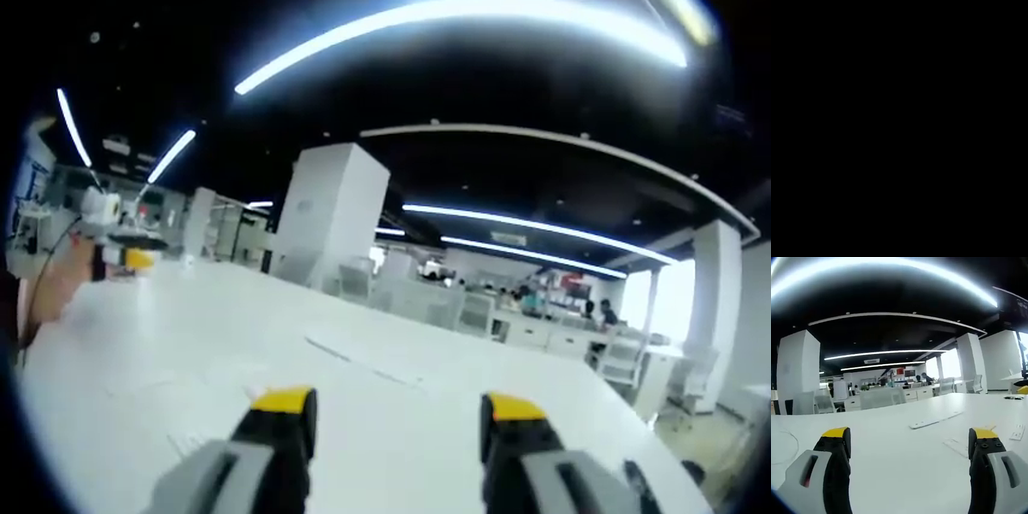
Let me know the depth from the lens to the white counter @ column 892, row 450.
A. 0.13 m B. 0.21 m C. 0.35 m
C

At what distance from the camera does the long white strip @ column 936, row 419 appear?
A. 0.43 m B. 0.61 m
B

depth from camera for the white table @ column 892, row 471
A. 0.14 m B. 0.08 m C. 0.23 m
C

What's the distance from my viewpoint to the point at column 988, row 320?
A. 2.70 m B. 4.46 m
A

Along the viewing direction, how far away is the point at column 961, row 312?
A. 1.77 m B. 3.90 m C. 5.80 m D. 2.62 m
D

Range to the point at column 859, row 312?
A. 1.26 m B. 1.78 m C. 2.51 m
C

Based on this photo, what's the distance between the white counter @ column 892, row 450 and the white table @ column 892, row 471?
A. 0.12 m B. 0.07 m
A

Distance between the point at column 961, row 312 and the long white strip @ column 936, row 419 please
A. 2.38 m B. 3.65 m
B

